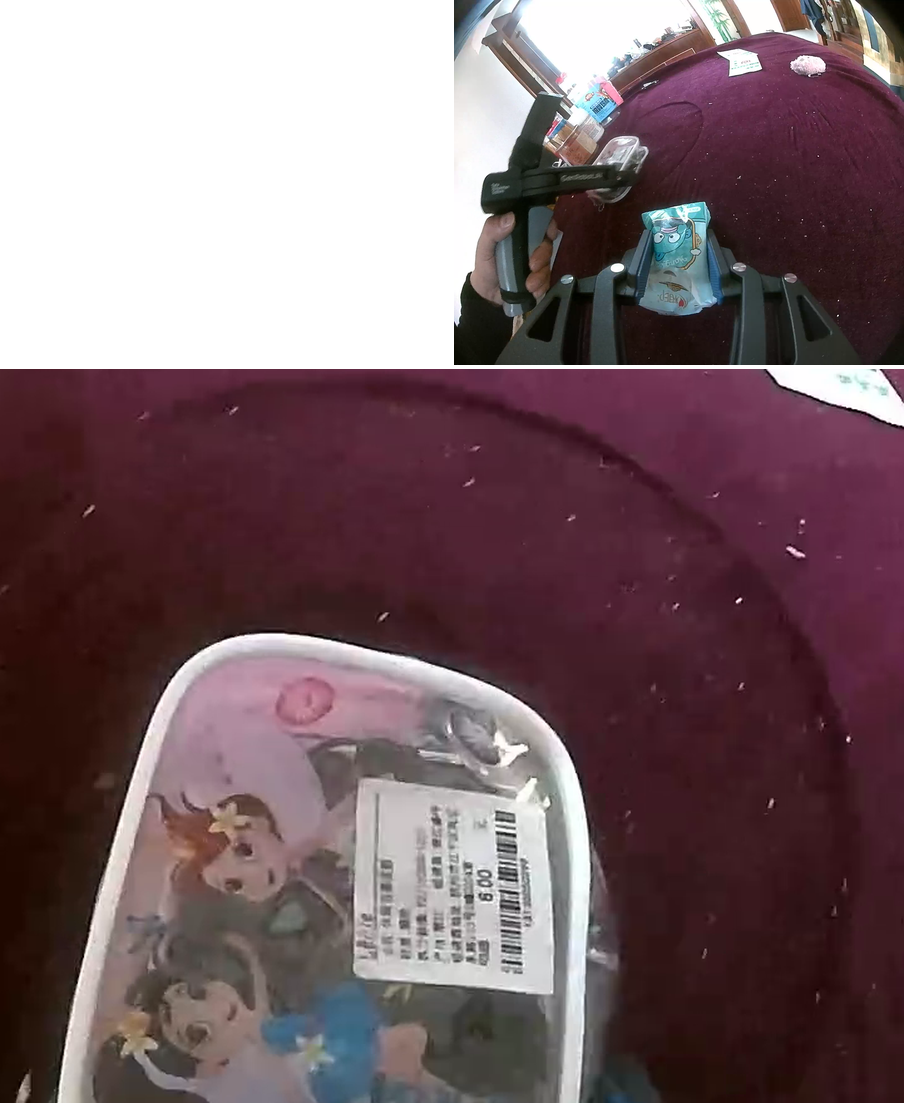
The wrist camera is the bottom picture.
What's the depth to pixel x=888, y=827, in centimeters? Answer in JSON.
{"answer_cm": 15.3}
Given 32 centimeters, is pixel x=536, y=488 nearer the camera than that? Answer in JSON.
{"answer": true}
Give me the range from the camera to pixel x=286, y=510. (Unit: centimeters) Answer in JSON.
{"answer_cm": 17.7}
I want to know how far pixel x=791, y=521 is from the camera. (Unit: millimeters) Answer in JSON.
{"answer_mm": 201}
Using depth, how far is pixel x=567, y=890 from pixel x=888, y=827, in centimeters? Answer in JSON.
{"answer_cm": 9.5}
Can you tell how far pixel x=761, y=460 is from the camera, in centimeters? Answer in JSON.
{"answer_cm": 21.5}
